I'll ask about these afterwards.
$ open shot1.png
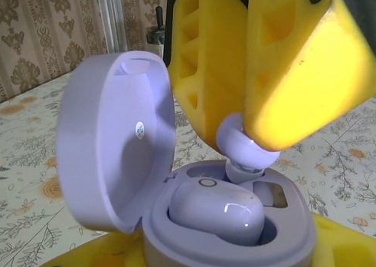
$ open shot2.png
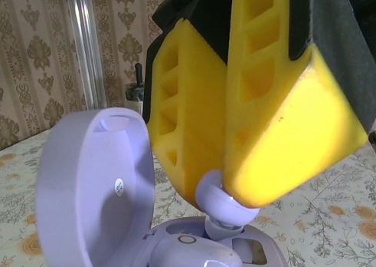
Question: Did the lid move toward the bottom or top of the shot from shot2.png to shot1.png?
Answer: top

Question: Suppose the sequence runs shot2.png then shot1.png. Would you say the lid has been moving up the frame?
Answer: yes

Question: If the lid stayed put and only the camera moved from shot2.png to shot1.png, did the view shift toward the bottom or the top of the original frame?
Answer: the bottom

